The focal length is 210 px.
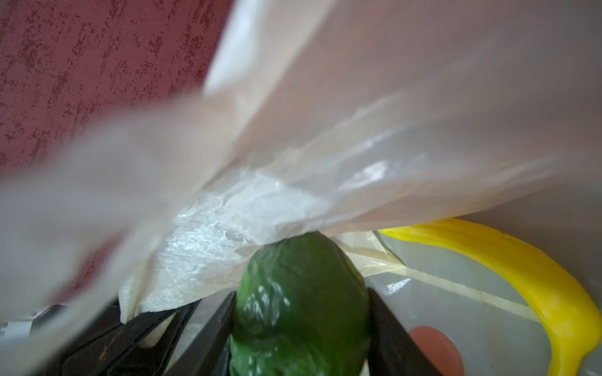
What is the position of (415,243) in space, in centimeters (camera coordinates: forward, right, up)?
(22.2, 12.4, -6.0)

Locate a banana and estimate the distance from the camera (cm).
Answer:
(537,283), 15.3 cm

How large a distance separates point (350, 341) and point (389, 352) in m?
0.012

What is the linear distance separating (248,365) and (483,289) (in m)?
0.218

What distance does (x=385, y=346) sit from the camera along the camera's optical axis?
65 millimetres

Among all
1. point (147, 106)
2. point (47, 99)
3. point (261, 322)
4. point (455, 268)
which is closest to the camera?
point (261, 322)

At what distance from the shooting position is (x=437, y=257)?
0.209 metres

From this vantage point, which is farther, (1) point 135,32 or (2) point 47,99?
(1) point 135,32

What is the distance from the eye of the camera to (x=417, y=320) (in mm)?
207

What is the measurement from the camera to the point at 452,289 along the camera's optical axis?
0.649 feet

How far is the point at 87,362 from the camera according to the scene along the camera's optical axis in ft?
0.416

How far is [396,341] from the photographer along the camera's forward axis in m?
0.064

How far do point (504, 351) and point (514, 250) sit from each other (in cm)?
8.0

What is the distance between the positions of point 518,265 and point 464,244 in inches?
1.34

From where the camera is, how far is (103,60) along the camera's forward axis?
45.2 cm

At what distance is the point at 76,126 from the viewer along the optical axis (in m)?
0.456

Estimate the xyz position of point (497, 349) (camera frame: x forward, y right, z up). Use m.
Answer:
(0.174, 0.165, -0.129)
